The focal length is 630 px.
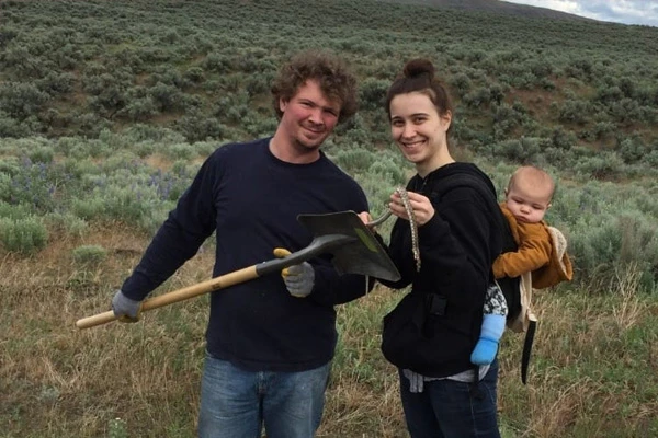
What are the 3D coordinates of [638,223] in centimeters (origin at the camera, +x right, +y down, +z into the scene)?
(304, 5, 622)

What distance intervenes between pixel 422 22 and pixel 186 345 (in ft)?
149

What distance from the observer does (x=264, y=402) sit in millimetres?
2391

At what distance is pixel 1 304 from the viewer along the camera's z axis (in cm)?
438

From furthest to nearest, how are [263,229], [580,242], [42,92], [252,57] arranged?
1. [252,57]
2. [42,92]
3. [580,242]
4. [263,229]

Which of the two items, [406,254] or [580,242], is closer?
[406,254]

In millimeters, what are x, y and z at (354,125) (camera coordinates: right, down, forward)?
(833, -3032, 20516)

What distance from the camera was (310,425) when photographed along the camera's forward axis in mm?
2426

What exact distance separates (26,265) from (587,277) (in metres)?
4.67

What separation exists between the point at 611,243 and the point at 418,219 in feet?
14.8

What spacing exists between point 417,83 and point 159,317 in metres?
2.83

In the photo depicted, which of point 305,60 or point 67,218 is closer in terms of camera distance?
point 305,60

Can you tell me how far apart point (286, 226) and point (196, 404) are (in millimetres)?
1619

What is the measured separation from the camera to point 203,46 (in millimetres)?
25469

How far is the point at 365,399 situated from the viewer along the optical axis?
3.55 m

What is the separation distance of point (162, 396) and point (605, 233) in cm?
428

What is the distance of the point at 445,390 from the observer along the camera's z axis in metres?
2.15

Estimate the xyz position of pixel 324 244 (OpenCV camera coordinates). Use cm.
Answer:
(-2, 9, 217)

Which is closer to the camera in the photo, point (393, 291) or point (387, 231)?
point (393, 291)

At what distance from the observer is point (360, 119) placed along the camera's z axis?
822 inches

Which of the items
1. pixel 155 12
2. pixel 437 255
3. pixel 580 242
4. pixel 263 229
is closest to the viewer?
pixel 437 255

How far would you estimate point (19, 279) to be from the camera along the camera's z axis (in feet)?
15.4

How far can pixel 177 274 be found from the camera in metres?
5.06
